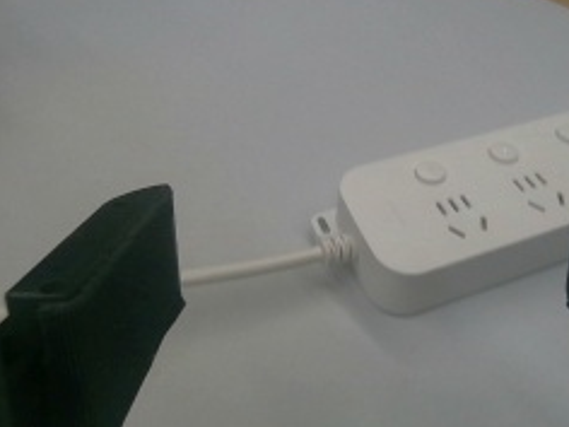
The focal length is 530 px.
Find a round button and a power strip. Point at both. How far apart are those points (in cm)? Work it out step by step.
Round button: at (505, 155), depth ≈ 25.9 cm
Power strip: at (456, 211), depth ≈ 23.3 cm
Difference across the image ≈ 4.0 cm
Depth difference = 25.9 − 23.3 = 2.6 cm
Straight-line distance = √(difference across the image² + depth difference²) = √(4.0² + 2.6²) = 4.8 cm
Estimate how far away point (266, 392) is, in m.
0.207
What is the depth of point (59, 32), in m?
0.404
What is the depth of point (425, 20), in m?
0.421
